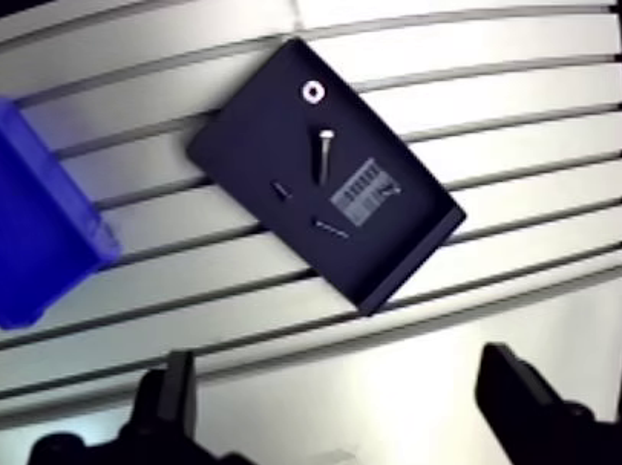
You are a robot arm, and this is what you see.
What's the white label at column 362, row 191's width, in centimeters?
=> 5.1 centimeters
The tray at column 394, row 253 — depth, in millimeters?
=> 501 millimeters
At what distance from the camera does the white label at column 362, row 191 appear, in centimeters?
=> 47.9 centimeters
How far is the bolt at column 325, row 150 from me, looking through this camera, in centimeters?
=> 45.2 centimeters
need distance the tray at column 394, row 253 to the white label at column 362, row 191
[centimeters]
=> 6.4 centimeters
